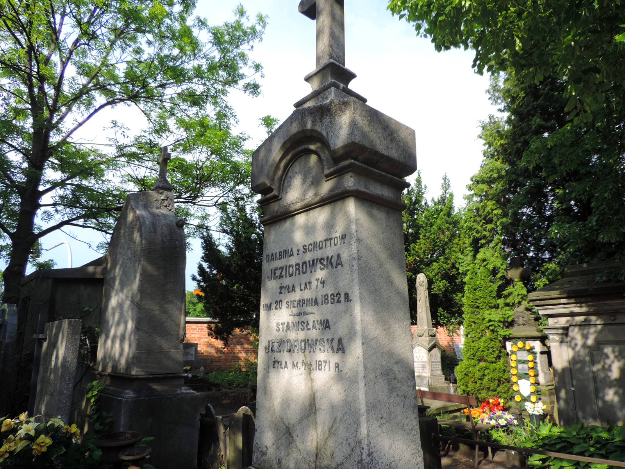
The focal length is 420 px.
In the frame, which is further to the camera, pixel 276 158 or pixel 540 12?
pixel 540 12

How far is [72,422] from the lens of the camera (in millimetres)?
5266

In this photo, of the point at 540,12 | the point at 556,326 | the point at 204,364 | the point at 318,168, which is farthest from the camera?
the point at 204,364

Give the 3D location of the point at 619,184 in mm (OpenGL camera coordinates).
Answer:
(5449, 883, -7430)

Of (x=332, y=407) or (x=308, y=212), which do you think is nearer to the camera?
(x=332, y=407)

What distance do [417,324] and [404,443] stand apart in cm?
1380

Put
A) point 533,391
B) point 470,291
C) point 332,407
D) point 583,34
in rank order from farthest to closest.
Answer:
point 470,291, point 533,391, point 583,34, point 332,407

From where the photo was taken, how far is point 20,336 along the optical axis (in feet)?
25.1

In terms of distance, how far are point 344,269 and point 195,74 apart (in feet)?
38.9

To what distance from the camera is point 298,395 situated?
2736 millimetres

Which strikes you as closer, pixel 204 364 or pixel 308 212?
pixel 308 212

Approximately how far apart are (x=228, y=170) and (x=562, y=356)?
388 inches

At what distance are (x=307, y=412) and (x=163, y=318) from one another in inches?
118

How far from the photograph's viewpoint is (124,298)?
521cm

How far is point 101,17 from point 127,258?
9.03 metres

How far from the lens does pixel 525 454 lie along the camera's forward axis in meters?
6.45

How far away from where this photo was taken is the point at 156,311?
500cm

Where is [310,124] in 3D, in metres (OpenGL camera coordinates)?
(-0.01, 0.77, -2.94)

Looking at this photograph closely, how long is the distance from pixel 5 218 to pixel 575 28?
14.0 m

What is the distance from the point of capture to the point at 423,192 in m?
21.7

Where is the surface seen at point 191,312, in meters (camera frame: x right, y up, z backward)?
(-14.27, -9.12, -49.28)

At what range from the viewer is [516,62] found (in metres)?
6.23

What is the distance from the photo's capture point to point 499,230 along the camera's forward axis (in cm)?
1511
